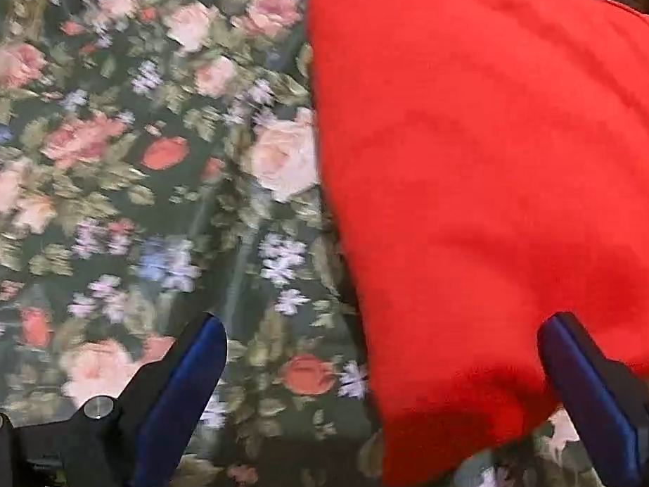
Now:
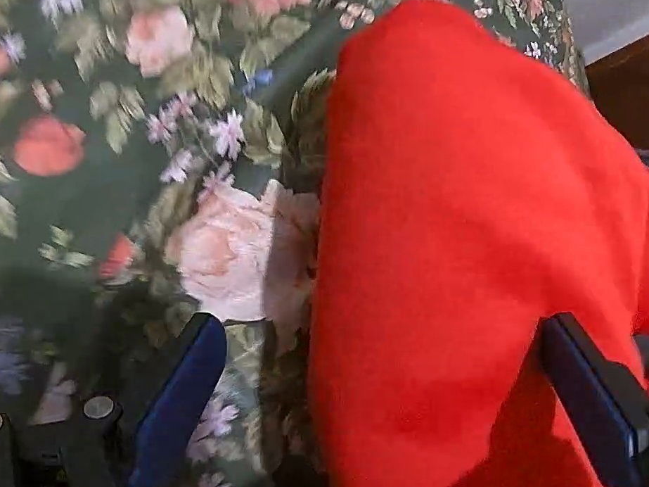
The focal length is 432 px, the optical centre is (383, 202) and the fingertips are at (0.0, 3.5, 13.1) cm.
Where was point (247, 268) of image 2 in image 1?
[297, 161]
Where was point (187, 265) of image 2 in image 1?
[257, 171]
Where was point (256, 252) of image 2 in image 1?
[301, 151]
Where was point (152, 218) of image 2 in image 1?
[227, 145]
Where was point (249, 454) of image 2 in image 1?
[318, 274]
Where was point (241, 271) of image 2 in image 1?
[294, 163]
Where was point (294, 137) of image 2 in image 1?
[304, 81]
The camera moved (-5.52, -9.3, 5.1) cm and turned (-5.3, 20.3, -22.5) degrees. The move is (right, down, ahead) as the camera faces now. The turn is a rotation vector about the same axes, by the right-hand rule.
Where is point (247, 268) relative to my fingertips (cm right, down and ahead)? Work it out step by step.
Same point in image 1: (297, 161)
Lens distortion: small
Without the rotation = (297, 161) rotated by (5.3, -20.3, 22.5) degrees = (155, 44)
Shift in y = 44 − 268 = -224 px
Pixels from centre = 44 − 202 = -158 px
Depth = (focal length × move down − pixels from centre × move ahead) ÷ shift = (432 × (-9.3) − (-158) × 5.1) ÷ (-224) = (-4017.6 − (-805.8)) ÷ (-224) = -3211.8 ÷ (-224) = 14.3 cm
Right of the camera ≈ -4.7 cm
Down from the camera ≈ 2.3 cm
Offset = (right, down, depth) − fingertips = (-4.7, 2.3, 14.3) − (0.0, 3.5, 13.1) = (-4.7, -1.2, 1.2) cm
Between the fingers? no
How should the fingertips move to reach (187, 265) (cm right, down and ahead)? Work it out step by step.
Same point in image 1: (257, 171)
Lens distortion: significant, but it mostly cancels in the depth
Without the rotation = (257, 171) rotated by (5.3, -20.3, 22.5) degrees = (100, 32)
Shift in y = 32 − 265 = -233 px
Pixels from centre = 32 − 202 = -170 px
Depth = (focal length × move down − pixels from centre × move ahead) ÷ shift = (432 × (-9.3) − (-170) × 5.1) ÷ (-233) = (-4017.6 − (-867)) ÷ (-233) = -3150.6 ÷ (-233) = 13.5 cm
Right of the camera ≈ -6.7 cm
Down from the camera ≈ 2.2 cm
Offset = (right, down, depth) − fingertips = (-6.7, 2.2, 13.5) − (0.0, 3.5, 13.1) = (-6.7, -1.3, 0.4) cm
Between the fingers? no
